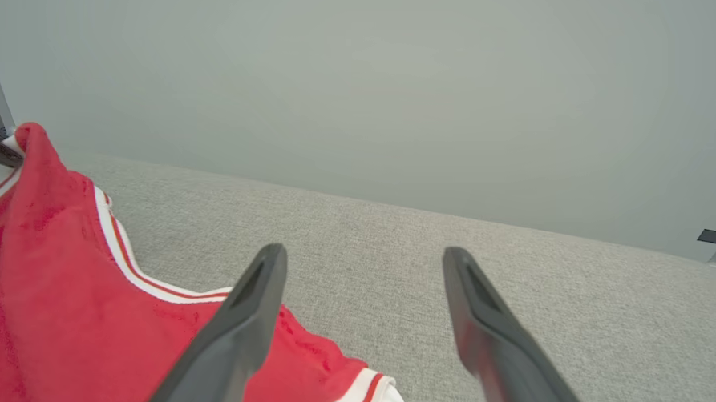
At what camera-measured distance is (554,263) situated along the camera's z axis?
1.046 feet

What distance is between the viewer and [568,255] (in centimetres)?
33.6

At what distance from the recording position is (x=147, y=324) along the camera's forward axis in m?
0.19

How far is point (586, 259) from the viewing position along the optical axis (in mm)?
333

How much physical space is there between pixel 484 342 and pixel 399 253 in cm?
22.2

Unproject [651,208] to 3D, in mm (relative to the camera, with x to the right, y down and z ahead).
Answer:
(408, 11, 549)

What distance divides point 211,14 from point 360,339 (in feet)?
1.62

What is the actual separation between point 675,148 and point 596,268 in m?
0.30

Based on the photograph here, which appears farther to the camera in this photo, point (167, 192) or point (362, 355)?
point (167, 192)

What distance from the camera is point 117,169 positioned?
0.37m

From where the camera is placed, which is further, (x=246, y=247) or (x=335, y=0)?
(x=335, y=0)

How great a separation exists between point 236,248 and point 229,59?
1.233 feet

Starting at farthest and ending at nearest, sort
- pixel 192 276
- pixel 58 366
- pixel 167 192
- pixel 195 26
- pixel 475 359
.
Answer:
pixel 195 26 > pixel 167 192 > pixel 192 276 > pixel 58 366 > pixel 475 359

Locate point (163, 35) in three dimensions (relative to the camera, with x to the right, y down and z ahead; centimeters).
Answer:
(-27.6, -23.4, 55.8)

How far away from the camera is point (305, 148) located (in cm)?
60.3

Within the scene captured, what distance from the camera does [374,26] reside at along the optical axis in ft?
1.64

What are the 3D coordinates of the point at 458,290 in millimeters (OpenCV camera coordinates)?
(24, 21, 93)

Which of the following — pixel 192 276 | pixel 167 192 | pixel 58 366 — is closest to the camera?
pixel 58 366

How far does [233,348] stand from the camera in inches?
2.98

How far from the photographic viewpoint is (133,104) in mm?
623

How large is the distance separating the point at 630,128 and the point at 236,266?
1.668 ft

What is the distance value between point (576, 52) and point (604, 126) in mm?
103

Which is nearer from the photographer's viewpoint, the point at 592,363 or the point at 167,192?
the point at 592,363
